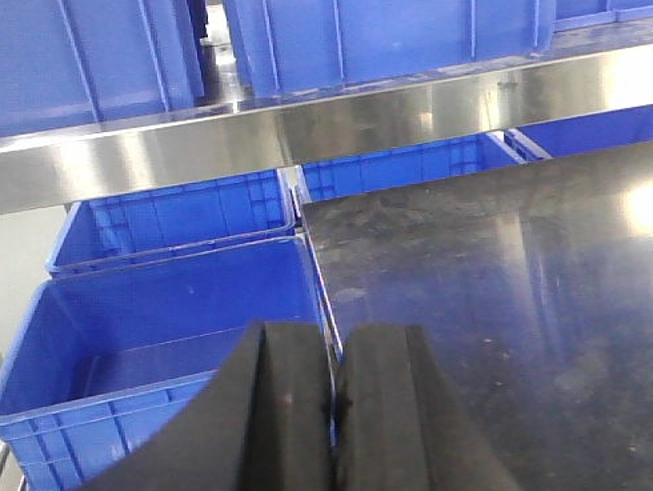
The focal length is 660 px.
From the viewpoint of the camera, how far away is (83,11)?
0.568 m

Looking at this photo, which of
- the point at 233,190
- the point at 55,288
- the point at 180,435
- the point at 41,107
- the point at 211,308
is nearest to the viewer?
the point at 180,435

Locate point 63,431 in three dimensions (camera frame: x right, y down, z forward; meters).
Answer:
(-0.335, 0.237, 0.846)

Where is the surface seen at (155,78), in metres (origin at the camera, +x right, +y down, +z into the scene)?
(-0.159, -0.156, 0.606)

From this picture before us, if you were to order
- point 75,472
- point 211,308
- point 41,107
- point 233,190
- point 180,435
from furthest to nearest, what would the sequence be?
point 233,190 > point 211,308 > point 75,472 > point 41,107 > point 180,435

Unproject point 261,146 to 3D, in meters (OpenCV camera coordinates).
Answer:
(-0.059, -0.091, 0.600)

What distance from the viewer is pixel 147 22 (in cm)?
58.0

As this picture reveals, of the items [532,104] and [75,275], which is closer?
[532,104]

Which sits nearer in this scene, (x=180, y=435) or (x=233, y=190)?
(x=180, y=435)

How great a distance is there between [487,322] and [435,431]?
1.220 ft

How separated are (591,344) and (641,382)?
40 mm

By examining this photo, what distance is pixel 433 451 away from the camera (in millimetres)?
84

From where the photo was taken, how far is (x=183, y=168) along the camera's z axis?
1.972 ft

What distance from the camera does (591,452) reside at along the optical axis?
1.130ft

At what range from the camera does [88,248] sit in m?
1.316

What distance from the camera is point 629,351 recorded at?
40.7 cm

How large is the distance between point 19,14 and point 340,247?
342 mm

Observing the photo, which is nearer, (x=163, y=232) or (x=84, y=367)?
(x=84, y=367)

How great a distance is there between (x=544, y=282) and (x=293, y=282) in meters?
0.733

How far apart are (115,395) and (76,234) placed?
1.772 feet

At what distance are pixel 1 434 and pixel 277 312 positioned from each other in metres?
0.498

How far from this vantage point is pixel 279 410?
0.097 meters

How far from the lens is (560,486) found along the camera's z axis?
32.9 cm
